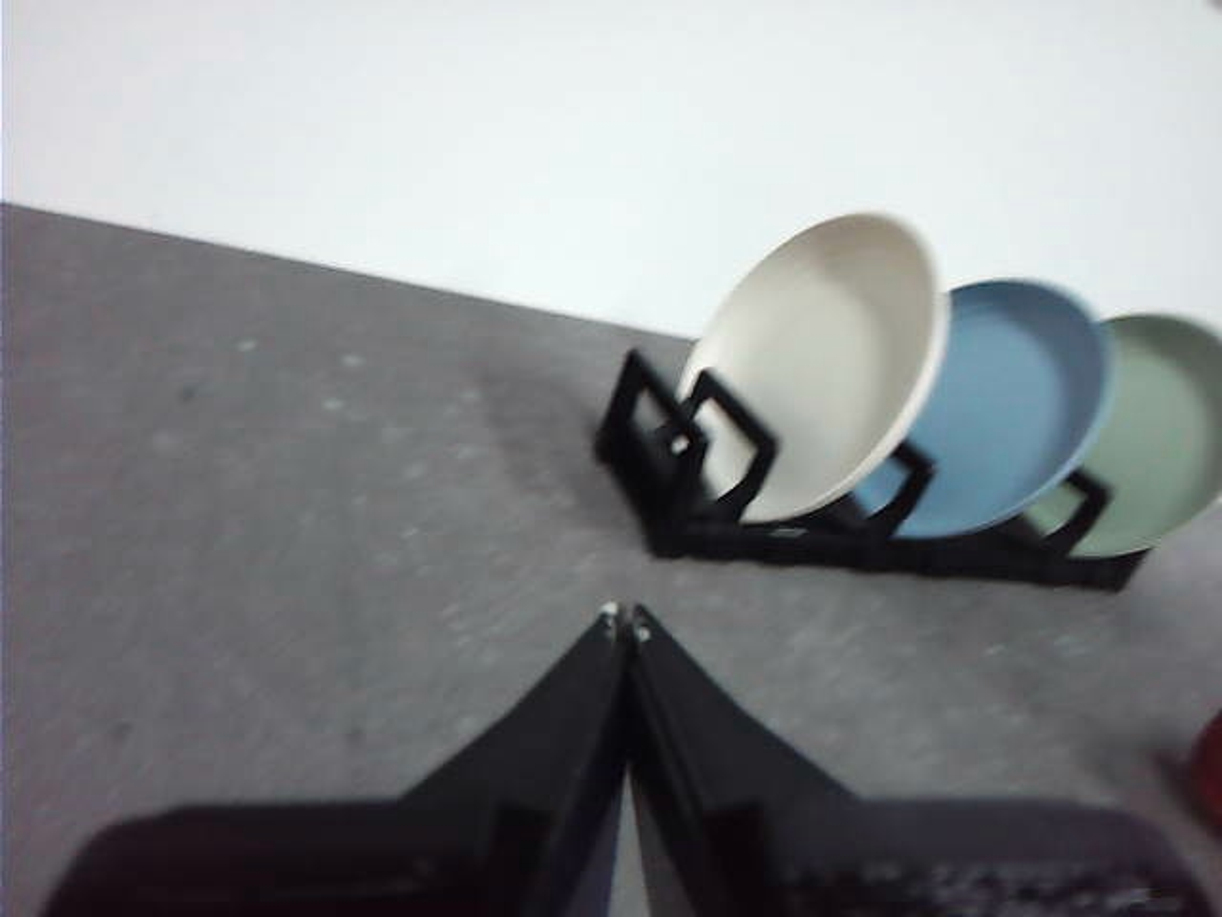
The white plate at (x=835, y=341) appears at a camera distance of 21.6 inches.
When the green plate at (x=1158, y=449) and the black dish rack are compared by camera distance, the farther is the green plate.
